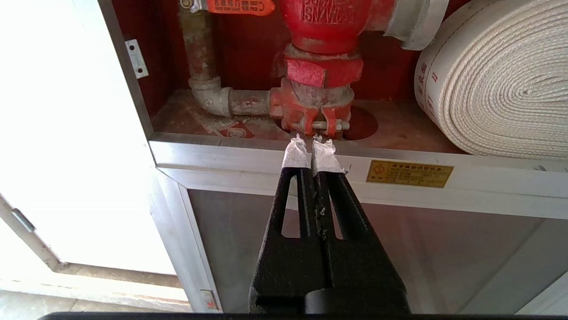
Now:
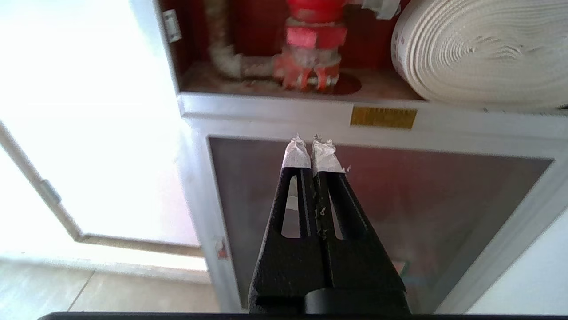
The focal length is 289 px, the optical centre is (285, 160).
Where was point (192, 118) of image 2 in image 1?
[168, 169]
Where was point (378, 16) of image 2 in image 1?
[405, 46]
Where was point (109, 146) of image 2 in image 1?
[86, 175]
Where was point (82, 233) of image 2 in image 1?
[62, 261]
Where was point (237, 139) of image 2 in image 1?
[225, 192]
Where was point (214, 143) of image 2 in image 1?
[197, 198]
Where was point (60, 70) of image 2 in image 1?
[23, 94]
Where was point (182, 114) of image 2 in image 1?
[156, 164]
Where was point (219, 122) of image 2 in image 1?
[202, 173]
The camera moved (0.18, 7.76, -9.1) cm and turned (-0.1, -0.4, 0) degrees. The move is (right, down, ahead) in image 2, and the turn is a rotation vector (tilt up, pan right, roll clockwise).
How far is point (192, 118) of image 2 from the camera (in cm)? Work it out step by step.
In image 1: (168, 169)
Lens distortion: small
Corrected for the turn = (168, 169) rotated by (0.1, 0.4, 0) degrees = (170, 168)
Parallax in y = 168 − 118 = 50 px
Pixels from centre = 168 − 160 = 8 px
Depth = (focal length × move down − pixels from centre × move ahead) ÷ parallax = (289 × 7.76 − 8 × (-9.1)) ÷ 50 = (2242.64 − (-72.8)) ÷ 50 = 2315.44 ÷ 50 = 46.3 cm
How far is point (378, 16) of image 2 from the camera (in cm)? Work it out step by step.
In image 1: (405, 46)
Lens distortion: small
Corrected for the turn = (405, 46) rotated by (0.1, 0.4, 0) degrees = (407, 45)
Parallax in x = 407 − 378 = 29 px
Pixels from centre = 407 − 285 = 122 px
Depth = (focal length × move right − pixels from centre × move ahead) ÷ parallax = (289 × 0.18 − 122 × (-9.1)) ÷ 29 = (52.02 − (-1110.2)) ÷ 29 = 1162.22 ÷ 29 = 40.1 cm
